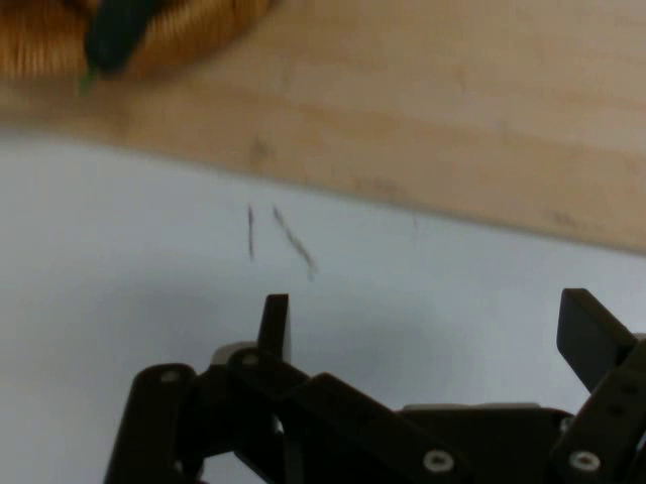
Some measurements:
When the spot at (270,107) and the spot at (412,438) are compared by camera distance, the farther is the spot at (270,107).
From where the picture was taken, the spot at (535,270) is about 33 centimeters away.
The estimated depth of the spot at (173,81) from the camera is 35 centimeters.
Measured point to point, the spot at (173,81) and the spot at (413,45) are 14 centimeters apart.
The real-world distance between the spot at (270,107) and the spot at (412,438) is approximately 27 centimeters.
